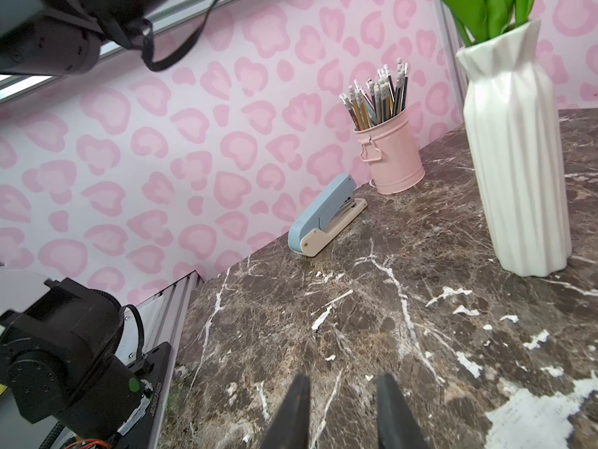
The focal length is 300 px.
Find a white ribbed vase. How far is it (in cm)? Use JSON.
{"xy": [512, 120], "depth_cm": 19.8}
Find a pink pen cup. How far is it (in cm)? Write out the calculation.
Location: (389, 144)
Edge pixels: (380, 123), (401, 191)
Span in the image = √((401 - 380)² + (191 - 123)²) = 71 px
Actual span ≈ 11.1 cm
Distance from the camera = focal length · actual span / span in the image = 300 · 11.1 / 71 = 46.9 cm
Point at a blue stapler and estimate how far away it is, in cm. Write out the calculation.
Location: (333, 210)
Edge pixels: (293, 250), (355, 187)
Span in the image = √((355 - 293)² + (250 - 187)²) = 88 px
Actual span ≈ 14.5 cm
Distance from the camera = focal length · actual span / span in the image = 300 · 14.5 / 88 = 49.4 cm
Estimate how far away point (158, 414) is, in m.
0.318
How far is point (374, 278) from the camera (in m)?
0.347
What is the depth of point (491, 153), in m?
0.219
